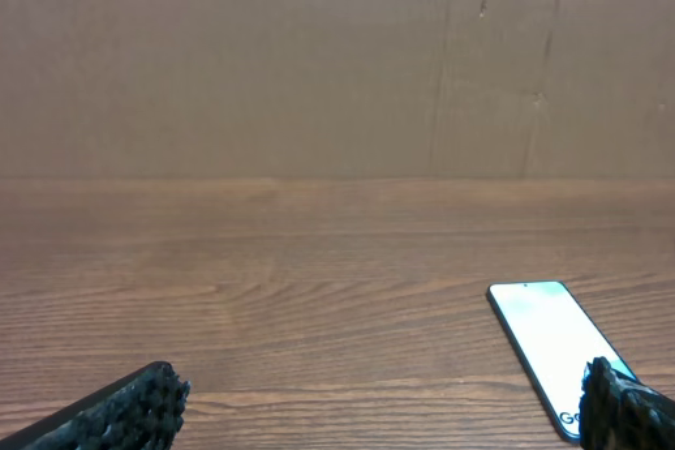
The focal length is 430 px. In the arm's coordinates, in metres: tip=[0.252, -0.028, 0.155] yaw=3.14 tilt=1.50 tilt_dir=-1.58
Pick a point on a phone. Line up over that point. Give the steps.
Phone: pixel (551, 342)
Where the gripper would land: below the picture
Error right in the picture ≈ 0.142 m
Error up in the picture ≈ 0.182 m
Picture right, in the arm's axes = (cos(yaw), sin(yaw)) = (cos(3.14), sin(3.14)) = (-1.000, 0.002)
Picture up, in the arm's axes = (-sin(yaw), cos(yaw)) = (-0.002, -1.000)
Move = error right * picture right + error up * picture up = 0.142 * (-1.000, 0.002) + 0.182 * (-0.002, -1.000) = (-0.142, -0.182) m
New position = tip + move = (0.252, -0.028) + (-0.142, -0.182) = (0.110, -0.210) m
Distance to move = sqrt((-0.142)^2 + (-0.182)^2) = 0.231 m
Lined up already (within 0.02 m)? 0.231 >= 0.02, so no
